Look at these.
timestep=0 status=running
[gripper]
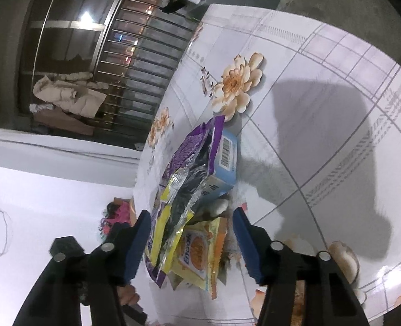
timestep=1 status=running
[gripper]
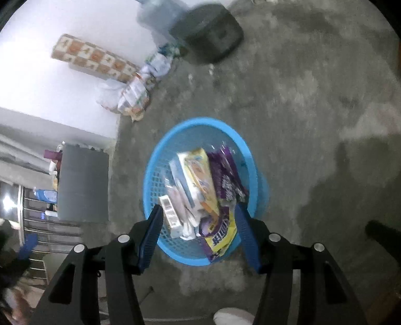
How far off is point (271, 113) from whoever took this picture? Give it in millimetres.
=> 411 mm or so.
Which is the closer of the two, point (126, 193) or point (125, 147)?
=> Point (126, 193) is closer.
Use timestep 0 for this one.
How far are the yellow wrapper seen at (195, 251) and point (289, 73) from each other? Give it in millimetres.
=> My estimate is 234 mm.
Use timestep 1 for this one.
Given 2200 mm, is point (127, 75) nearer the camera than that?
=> Yes.
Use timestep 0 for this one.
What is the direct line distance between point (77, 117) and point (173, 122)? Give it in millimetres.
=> It comes to 1943 mm.
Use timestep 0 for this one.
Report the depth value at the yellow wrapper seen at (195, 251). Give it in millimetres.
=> About 198 mm from the camera.
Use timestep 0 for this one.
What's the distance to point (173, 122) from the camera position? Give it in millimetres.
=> Somewhere near 402 mm.
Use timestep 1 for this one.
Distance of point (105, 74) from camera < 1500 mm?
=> Yes.
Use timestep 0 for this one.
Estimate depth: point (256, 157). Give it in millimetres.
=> Depth: 180 mm.
